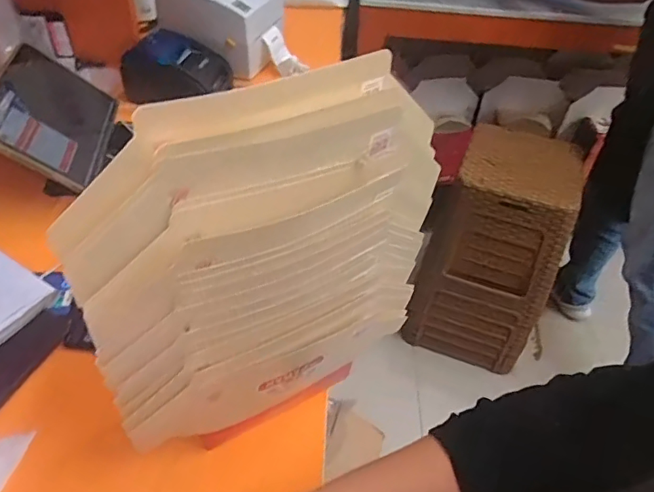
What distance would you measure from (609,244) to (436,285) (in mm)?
578

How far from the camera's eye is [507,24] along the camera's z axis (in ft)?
4.787

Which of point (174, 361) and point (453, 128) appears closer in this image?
point (174, 361)

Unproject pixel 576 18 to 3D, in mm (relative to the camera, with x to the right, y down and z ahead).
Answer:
(711, -645, 1478)

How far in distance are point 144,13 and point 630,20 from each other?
1339 mm

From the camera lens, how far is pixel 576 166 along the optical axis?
121.5cm

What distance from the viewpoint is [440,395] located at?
1485mm

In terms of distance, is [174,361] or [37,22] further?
[37,22]

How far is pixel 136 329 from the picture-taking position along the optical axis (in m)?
0.345

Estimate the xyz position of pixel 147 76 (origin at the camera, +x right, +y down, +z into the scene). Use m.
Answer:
(-0.337, -0.318, 0.978)

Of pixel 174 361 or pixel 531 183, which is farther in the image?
pixel 531 183

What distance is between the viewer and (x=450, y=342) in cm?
151.1

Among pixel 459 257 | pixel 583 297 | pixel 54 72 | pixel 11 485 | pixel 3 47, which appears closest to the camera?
pixel 11 485

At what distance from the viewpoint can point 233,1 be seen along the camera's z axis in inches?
38.80

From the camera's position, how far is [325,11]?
1335mm

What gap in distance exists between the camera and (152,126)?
272 mm

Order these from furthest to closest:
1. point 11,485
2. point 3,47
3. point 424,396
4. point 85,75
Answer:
point 424,396
point 85,75
point 3,47
point 11,485

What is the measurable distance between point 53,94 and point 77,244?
2.194 ft

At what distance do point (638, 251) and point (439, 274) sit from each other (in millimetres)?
458

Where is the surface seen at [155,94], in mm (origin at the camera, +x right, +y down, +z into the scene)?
(-331, -292, 1004)

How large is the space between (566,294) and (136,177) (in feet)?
5.439

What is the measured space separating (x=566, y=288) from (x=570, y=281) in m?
0.028

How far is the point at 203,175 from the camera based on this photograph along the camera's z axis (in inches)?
11.61
